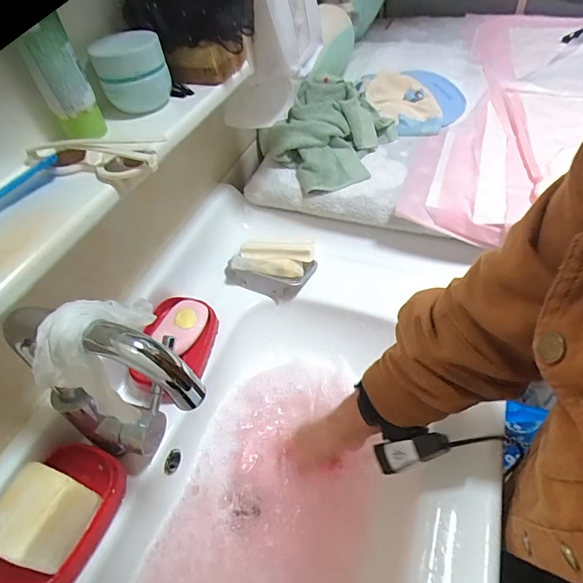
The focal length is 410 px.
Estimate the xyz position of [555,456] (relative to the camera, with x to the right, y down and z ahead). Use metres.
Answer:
(0.140, 0.088, 0.217)

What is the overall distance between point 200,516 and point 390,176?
0.533 m

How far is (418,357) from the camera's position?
33.8cm

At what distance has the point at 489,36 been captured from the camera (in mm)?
900

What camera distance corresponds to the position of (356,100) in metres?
0.671

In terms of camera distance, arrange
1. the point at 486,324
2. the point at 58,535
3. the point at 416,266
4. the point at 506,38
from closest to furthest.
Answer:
1. the point at 486,324
2. the point at 58,535
3. the point at 416,266
4. the point at 506,38

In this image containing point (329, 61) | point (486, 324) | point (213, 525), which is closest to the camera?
point (486, 324)

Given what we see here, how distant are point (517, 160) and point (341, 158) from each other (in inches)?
10.43

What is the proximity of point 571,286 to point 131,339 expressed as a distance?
9.95 inches

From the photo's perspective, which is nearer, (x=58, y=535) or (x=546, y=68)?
(x=58, y=535)

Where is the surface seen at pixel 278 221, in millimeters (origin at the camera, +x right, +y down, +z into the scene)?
(-22, -115, 669)

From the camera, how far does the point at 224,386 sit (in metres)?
0.588

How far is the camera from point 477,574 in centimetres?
35.9

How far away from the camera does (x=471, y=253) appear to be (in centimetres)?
55.9

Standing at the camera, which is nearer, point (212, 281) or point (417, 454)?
point (417, 454)

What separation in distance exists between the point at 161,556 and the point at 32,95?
1.567ft

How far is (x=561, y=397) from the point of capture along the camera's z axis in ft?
0.647

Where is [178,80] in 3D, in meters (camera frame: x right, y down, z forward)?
(-0.123, -0.229, 0.442)

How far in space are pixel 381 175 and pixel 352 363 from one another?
290 millimetres

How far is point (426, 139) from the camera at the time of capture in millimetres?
681

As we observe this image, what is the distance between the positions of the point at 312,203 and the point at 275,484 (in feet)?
1.297

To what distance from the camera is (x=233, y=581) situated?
17.42 inches

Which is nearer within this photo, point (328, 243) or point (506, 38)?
point (328, 243)
